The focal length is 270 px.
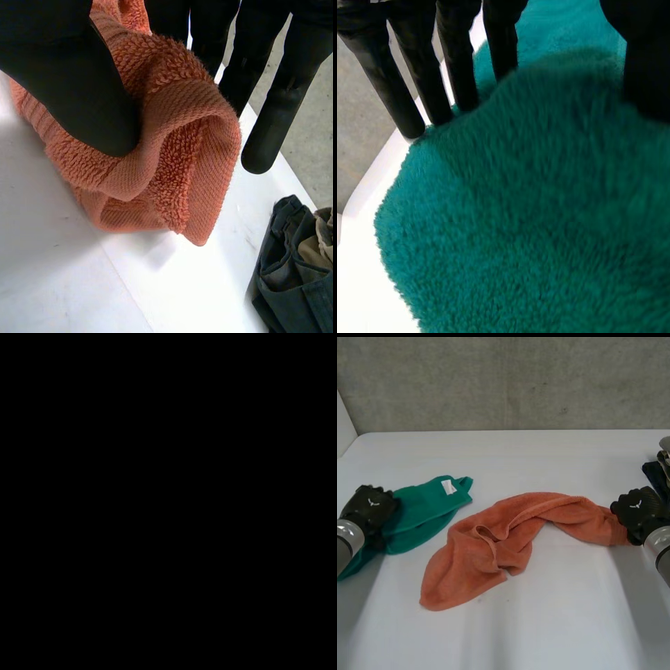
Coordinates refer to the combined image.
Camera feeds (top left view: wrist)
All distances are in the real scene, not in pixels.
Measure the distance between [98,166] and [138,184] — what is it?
0.018 m

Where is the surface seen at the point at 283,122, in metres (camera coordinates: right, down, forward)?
(0.055, -0.021, 0.126)

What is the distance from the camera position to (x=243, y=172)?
36.2cm

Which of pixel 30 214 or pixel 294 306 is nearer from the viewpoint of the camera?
pixel 30 214

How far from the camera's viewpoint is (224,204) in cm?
27.7

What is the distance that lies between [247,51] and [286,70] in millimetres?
24

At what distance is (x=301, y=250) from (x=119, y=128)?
0.774ft

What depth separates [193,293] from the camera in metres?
0.185

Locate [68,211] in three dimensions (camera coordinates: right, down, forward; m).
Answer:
(-0.052, 0.024, 0.146)

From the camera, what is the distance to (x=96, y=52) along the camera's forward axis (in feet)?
0.216

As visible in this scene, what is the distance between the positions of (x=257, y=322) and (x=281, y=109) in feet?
0.590

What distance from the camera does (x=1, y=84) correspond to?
0.157m

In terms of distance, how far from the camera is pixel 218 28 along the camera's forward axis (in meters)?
0.132

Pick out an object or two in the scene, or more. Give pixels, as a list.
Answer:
- orange towel (162, 159)

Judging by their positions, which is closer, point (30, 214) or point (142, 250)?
point (30, 214)

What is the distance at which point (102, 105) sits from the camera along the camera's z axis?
0.252 feet

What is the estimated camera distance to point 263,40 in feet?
0.421

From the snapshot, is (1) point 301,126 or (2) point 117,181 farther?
(1) point 301,126
